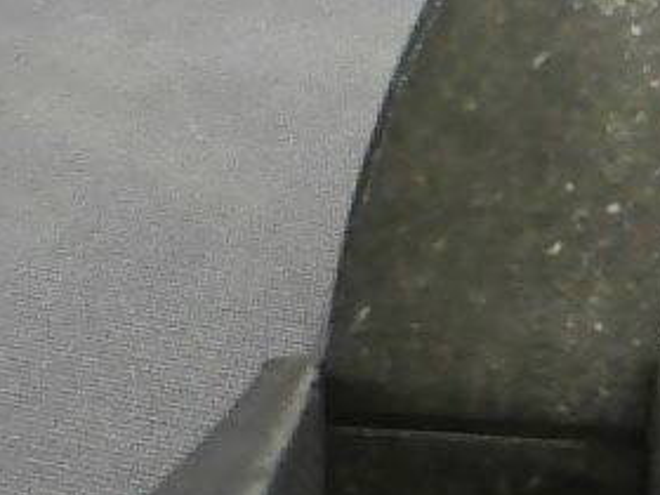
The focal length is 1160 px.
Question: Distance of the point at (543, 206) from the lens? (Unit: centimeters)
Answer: About 11.4cm.

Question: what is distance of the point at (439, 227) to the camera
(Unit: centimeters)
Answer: About 11.6cm.

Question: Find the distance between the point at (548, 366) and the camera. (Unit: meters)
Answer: About 0.116m.

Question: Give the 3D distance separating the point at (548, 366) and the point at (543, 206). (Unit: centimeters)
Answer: About 1.6cm.

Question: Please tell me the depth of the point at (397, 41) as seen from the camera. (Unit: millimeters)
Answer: About 590mm.

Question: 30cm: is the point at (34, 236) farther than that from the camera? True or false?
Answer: True.

